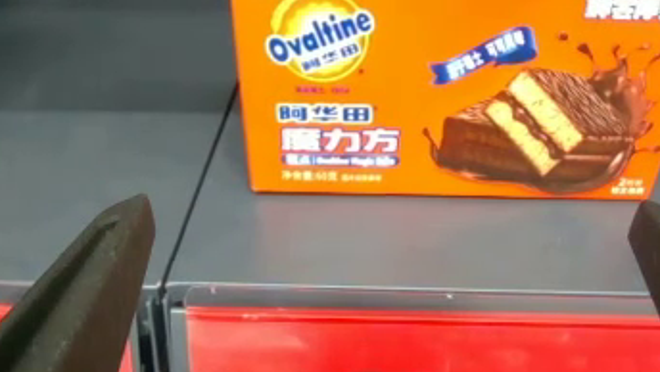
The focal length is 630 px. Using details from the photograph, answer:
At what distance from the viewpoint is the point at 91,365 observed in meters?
0.088

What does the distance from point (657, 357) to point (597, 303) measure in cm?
3.3

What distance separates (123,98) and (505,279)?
241 mm

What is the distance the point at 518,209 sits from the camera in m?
0.268

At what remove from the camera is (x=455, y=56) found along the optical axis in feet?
0.790

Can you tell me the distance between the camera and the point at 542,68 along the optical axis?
241mm

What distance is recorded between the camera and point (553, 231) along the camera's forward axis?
0.838 feet

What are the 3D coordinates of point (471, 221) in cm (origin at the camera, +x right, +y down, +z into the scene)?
(6.0, 1.5, 26.2)

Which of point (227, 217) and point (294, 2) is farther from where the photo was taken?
point (227, 217)

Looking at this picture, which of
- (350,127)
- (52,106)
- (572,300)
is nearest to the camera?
(572,300)

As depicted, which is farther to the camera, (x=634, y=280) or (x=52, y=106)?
(x=52, y=106)

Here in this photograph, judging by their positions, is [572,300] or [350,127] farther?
[350,127]

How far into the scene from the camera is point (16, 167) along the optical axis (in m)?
0.309

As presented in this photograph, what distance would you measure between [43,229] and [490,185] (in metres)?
0.193

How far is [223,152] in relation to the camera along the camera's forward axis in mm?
314

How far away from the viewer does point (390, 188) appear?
0.275 metres

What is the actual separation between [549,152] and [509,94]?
1.29 inches

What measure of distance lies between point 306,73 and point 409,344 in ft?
0.367

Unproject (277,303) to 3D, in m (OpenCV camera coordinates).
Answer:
(-0.020, 0.045, 0.236)

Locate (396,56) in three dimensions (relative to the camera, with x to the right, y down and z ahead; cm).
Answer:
(2.6, -4.9, 24.2)

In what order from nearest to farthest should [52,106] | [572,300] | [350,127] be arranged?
[572,300], [350,127], [52,106]

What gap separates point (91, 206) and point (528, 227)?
0.191 meters

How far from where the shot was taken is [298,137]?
26.4 cm
